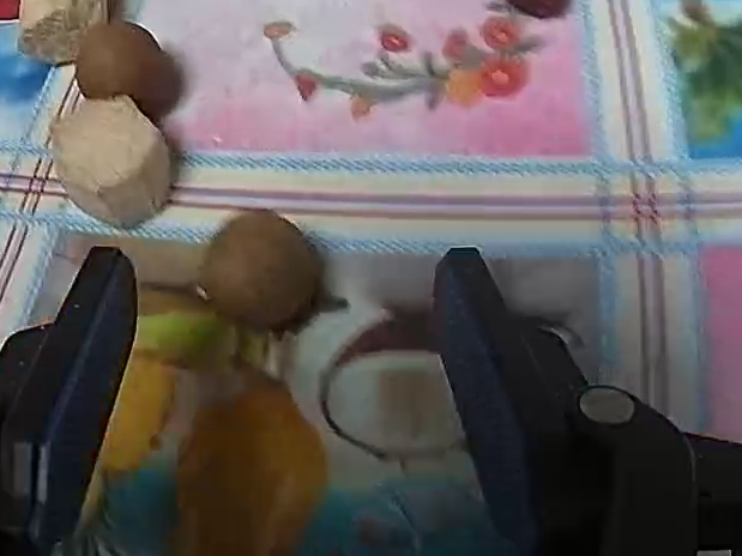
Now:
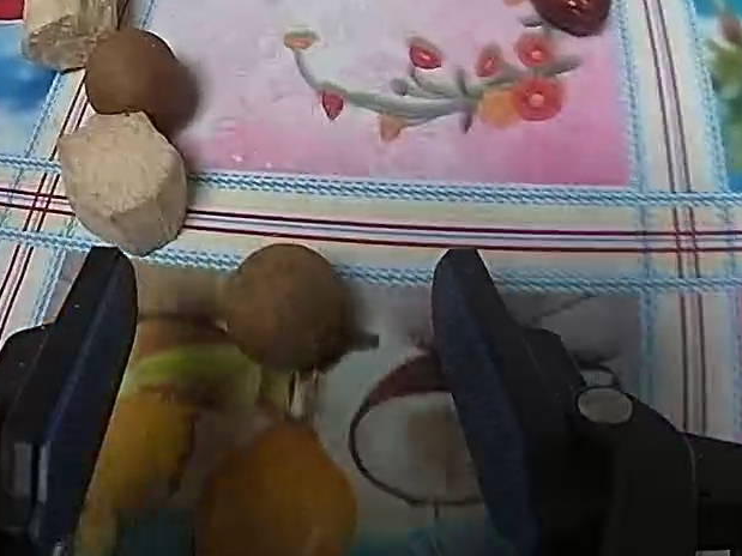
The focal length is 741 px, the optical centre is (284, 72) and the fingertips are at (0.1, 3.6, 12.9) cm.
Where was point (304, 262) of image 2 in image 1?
[280, 233]
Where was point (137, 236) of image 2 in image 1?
[122, 210]
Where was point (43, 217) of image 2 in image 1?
[38, 199]
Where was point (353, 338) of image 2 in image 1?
[322, 301]
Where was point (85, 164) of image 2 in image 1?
[75, 145]
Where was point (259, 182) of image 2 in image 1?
[238, 160]
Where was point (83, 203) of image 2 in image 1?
[73, 181]
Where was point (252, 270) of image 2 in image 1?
[230, 241]
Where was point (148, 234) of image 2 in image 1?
[132, 207]
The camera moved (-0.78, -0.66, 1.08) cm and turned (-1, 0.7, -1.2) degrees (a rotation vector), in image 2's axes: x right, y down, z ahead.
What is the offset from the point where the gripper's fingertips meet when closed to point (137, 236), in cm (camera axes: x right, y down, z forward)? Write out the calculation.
Match in image 1: (122, 210)
Lens distortion: small
With the camera's turn undone = (122, 210) rotated by (1, -0.7, 1.2) degrees = (110, 194)
Shift in y = 194 - 236 = -42 px
Pixels from centre = 194 - 72 = 122 px
Depth = (focal length * move down - pixels from centre * move ahead) / shift = (741 * (-0.66) - 122 * 1.08) / (-42) = (-489.06 - 131.76) / (-42) = -620.82 / (-42) = 14.8 cm
Right of the camera = (x - centre x) * depth / focal length = (137 - 284) * 14.8 / 741 = -2.9 cm
Down from the camera = (y - centre y) * depth / focal length = (236 - 72) * 14.8 / 741 = 3.3 cm
From the fingertips = (right, down, depth) - fingertips = (-2.9, 3.3, 14.8) - (0.1, 3.6, 12.9) = (-3.0, -0.3, 1.9) cm
Between the fingers? no
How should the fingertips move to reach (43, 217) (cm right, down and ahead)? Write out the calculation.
Match in image 1: (38, 199)
Lens distortion: small
With the camera's turn undone = (38, 199) rotated by (1, -0.7, 1.2) degrees = (26, 181)
Shift in y = 181 - 217 = -36 px
Pixels from centre = 181 - 72 = 109 px
Depth = (focal length * move down - pixels from centre * move ahead) / shift = (741 * (-0.66) - 109 * 1.08) / (-36) = (-489.06 - 117.72) / (-36) = -606.78 / (-36) = 16.9 cm
Right of the camera ≈ -5.8 cm
Down from the camera ≈ 3.5 cm
From the fingertips = (right, down, depth) - fingertips = (-5.8, 3.5, 16.9) - (0.1, 3.6, 12.9) = (-5.9, -0.1, 4.0) cm
Between the fingers? no
